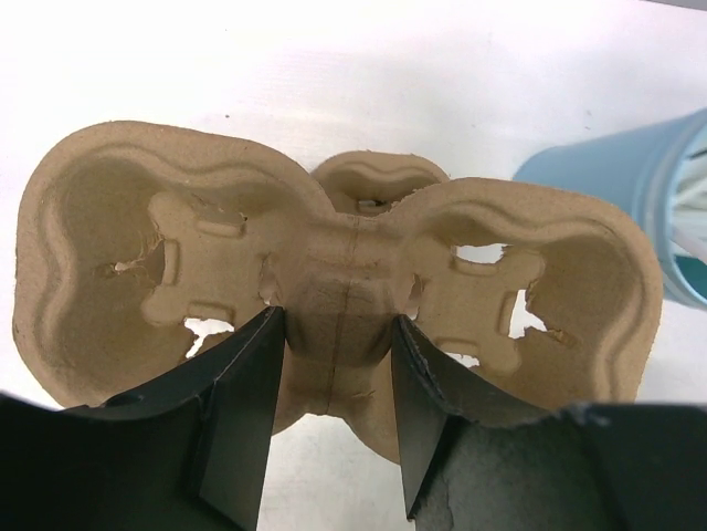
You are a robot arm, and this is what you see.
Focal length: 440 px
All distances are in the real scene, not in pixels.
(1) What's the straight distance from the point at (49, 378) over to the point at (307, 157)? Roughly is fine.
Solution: 230 mm.
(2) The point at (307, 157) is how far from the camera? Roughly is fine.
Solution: 326 mm.
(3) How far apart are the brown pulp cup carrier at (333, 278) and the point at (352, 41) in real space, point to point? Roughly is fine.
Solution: 251 mm.
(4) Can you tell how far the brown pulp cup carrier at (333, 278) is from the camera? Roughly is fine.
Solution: 137 mm.
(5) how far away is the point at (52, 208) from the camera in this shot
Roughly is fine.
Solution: 131 mm.
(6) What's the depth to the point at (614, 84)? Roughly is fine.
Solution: 354 mm.
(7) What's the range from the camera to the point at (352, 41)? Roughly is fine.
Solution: 320 mm.
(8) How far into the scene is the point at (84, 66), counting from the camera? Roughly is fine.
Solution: 296 mm.
